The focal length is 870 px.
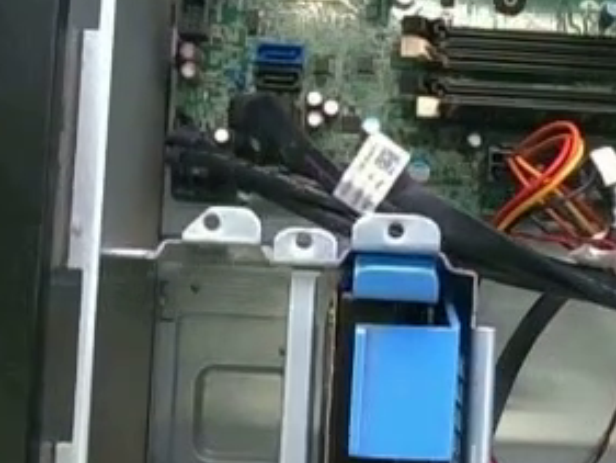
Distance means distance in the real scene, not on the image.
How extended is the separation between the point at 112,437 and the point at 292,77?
0.441 ft

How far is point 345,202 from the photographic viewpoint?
0.249 metres

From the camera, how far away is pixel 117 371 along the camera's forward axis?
0.277 meters

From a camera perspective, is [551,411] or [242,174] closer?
[242,174]

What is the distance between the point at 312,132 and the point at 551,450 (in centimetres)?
14.9

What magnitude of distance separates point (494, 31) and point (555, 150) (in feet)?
0.196

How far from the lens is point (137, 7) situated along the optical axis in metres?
0.253

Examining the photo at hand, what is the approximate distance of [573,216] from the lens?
256 mm

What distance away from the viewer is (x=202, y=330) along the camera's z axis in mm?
328

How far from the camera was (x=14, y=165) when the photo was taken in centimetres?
16.0

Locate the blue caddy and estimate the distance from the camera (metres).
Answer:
(404, 382), 0.171 metres

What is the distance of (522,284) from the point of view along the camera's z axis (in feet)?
0.821

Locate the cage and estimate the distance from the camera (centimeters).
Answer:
[218, 424], 32.6 centimeters

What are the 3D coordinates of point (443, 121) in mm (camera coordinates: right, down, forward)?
(47, -38, 298)

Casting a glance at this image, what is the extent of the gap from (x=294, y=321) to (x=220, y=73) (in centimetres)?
16.2

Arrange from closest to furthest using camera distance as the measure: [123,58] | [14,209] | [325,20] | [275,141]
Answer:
[14,209] → [123,58] → [275,141] → [325,20]

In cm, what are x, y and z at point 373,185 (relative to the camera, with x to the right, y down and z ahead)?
(1.9, -1.3, 24.2)

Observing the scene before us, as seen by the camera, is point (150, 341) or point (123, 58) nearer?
point (123, 58)

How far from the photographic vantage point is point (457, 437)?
0.175 m
